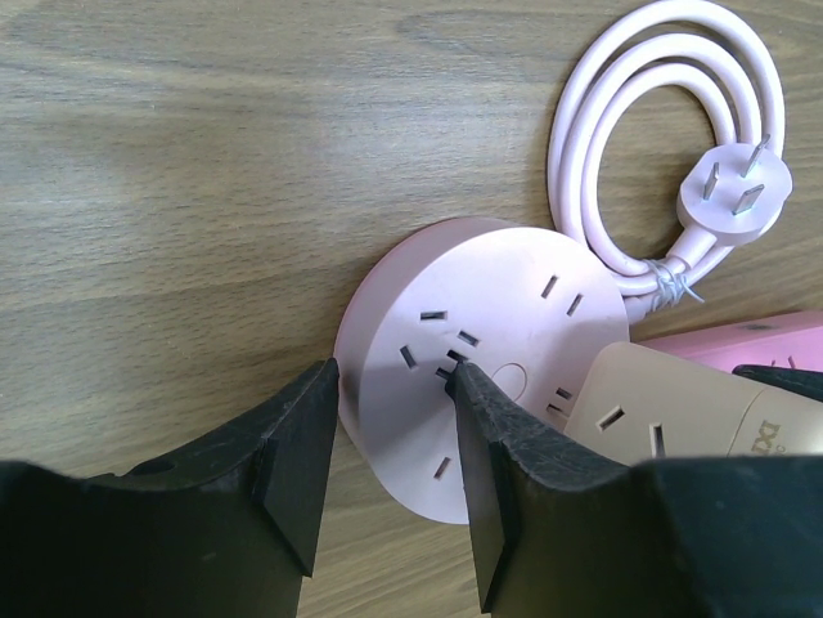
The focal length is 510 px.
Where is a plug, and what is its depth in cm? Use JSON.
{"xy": [736, 192], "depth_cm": 18.9}
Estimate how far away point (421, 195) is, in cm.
16.2
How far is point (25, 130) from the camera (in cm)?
11.9
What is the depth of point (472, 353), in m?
0.151
